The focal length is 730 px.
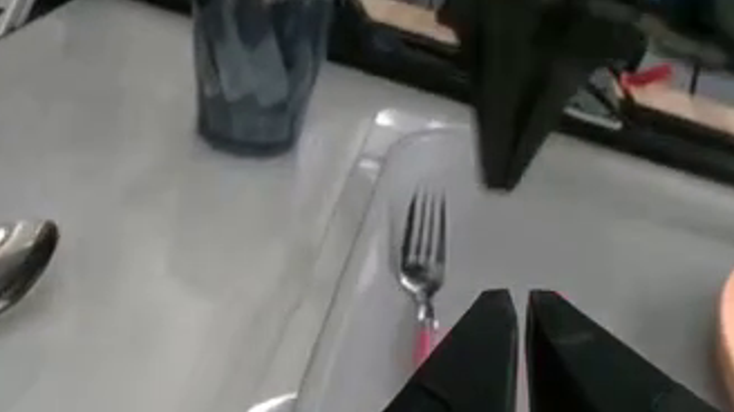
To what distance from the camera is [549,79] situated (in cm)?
25.9

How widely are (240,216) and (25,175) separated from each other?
4.44 inches

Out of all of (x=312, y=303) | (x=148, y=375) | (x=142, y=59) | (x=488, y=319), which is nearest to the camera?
(x=488, y=319)

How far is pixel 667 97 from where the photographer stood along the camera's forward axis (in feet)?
2.17

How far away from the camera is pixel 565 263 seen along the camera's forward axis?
440mm

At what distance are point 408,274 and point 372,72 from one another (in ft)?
0.81

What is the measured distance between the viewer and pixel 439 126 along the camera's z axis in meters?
0.55

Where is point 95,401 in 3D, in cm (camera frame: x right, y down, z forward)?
(-10.7, 7.8, 30.7)

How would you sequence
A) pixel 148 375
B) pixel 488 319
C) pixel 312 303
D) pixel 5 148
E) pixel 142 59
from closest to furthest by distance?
pixel 488 319 → pixel 148 375 → pixel 312 303 → pixel 5 148 → pixel 142 59

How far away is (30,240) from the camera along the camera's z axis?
1.134 feet

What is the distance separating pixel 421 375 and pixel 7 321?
0.30 meters

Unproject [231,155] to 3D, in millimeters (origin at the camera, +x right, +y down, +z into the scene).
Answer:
(-82, -31, 466)

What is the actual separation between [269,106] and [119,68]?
0.14 m

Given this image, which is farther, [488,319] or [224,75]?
[224,75]

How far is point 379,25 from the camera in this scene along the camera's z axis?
632 mm

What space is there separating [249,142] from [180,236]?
0.299ft

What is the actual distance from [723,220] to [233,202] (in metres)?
0.35

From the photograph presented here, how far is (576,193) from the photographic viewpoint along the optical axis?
0.51 meters

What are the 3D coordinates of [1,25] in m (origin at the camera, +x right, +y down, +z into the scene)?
(-0.248, -0.124, 0.536)

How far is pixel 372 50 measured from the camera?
0.60 meters

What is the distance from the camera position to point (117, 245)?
0.38 meters

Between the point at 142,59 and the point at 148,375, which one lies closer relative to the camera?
the point at 148,375

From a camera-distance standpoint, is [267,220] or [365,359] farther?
[267,220]
